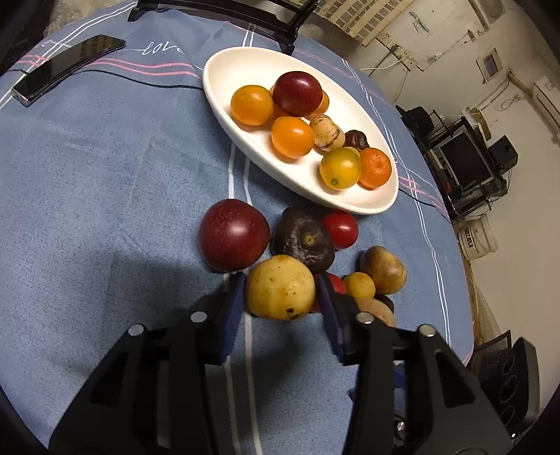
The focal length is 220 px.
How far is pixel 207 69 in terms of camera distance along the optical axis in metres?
0.143

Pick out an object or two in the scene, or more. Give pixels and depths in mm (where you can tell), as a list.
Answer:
- blue tablecloth (105,175): 102 mm
- monitor (462,158)
- round yellow speckled fruit (280,288): 101 mm
- black phone (67,68)

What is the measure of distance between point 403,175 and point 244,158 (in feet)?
0.957

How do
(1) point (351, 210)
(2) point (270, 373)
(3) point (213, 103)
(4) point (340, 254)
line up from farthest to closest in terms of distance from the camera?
(4) point (340, 254)
(1) point (351, 210)
(3) point (213, 103)
(2) point (270, 373)

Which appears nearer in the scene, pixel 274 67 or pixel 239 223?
pixel 239 223

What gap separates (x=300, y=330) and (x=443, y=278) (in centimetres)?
29.6

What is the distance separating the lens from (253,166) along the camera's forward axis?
0.168 metres

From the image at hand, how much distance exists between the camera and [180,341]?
6.0 centimetres

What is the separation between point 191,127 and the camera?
0.154 metres

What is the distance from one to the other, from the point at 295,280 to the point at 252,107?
0.434ft

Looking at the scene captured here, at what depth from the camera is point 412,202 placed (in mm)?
303

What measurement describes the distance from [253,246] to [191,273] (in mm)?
41

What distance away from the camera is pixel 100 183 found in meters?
0.099

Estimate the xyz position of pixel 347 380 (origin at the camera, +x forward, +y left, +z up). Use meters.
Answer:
(0.125, -0.051, -0.120)

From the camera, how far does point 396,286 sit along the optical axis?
0.493 feet

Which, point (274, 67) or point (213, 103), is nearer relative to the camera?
point (213, 103)

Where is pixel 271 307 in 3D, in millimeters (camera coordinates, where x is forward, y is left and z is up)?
(100, 4, -42)

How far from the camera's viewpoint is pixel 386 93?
1.079 meters
